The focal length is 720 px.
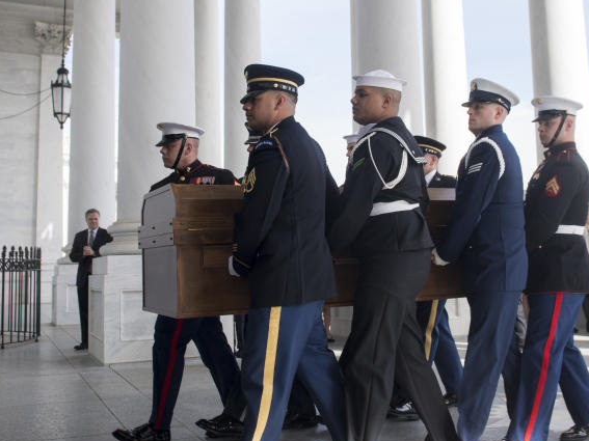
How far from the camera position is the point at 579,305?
5046 mm

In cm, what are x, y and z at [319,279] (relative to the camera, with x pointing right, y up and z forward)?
(14, -33, 403)

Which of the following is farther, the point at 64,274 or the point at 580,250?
the point at 64,274

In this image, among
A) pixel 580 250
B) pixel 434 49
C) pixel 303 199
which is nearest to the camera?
pixel 303 199

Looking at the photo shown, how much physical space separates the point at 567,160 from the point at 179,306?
9.43 ft

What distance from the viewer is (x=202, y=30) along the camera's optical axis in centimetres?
2106

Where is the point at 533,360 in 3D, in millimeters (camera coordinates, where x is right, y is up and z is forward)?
(1616, -947, 4884)

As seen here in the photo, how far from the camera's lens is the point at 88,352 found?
11298 millimetres

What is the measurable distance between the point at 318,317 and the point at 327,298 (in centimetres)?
15

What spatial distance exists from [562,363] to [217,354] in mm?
2602

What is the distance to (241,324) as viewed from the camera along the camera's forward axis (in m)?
9.63

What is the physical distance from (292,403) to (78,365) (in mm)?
4903

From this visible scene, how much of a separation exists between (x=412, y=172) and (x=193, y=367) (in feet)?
19.1

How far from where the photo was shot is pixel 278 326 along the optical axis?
3950mm

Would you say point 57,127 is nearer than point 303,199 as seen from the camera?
No

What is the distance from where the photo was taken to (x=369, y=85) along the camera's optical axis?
4.46 metres

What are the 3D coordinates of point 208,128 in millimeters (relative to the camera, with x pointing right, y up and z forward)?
(-2327, 2505, 19581)

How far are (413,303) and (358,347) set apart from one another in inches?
17.6

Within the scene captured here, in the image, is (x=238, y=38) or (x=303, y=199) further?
(x=238, y=38)

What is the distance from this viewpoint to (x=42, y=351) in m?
11.9

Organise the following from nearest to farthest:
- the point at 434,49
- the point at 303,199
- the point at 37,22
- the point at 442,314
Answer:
the point at 303,199 → the point at 442,314 → the point at 434,49 → the point at 37,22

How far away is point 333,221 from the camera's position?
423 cm

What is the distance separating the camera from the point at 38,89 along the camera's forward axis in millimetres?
29506
